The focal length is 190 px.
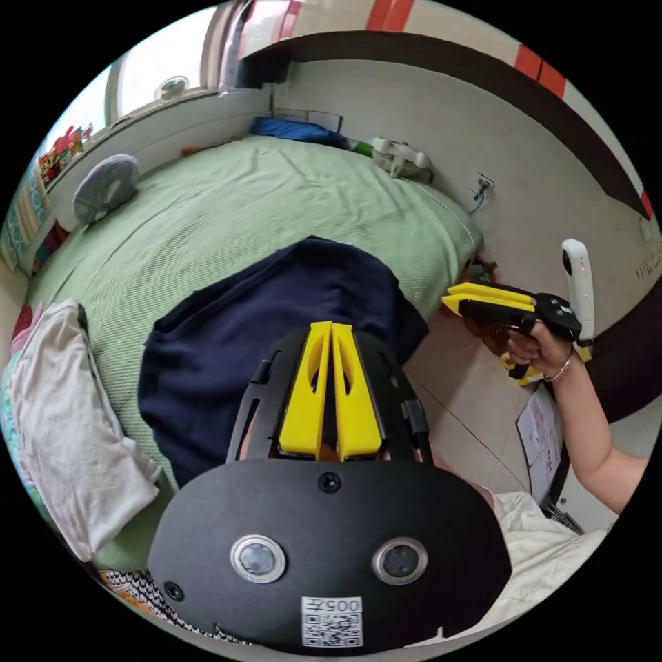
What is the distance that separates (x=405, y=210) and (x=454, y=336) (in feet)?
2.622

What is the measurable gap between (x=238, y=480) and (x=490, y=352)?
144.1 cm

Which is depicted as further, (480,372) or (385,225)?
(480,372)

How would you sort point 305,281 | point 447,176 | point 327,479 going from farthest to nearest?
point 447,176 > point 305,281 > point 327,479

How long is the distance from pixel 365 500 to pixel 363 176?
0.862 metres

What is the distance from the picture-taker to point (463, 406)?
87.8 centimetres

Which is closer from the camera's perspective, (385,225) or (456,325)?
(385,225)

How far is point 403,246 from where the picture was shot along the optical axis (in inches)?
17.69

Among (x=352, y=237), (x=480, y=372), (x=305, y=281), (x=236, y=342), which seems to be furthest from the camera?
(x=480, y=372)

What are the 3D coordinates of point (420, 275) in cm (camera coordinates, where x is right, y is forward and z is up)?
(20.8, 42.4, 14.5)

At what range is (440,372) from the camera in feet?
3.060

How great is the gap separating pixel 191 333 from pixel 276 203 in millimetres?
400

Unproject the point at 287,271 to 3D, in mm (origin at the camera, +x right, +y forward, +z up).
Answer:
(-83, 334, 117)

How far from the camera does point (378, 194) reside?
0.538 m

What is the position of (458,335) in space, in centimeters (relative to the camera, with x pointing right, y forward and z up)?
(75.4, 102.7, 0.4)

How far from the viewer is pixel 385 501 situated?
4.2 centimetres

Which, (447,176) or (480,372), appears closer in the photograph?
(447,176)

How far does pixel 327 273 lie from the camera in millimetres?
335

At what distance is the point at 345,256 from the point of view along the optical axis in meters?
0.318

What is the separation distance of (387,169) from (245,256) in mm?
783

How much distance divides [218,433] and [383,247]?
49.9 cm

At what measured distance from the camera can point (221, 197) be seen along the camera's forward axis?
1.448 ft

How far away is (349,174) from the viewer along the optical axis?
1.938 ft
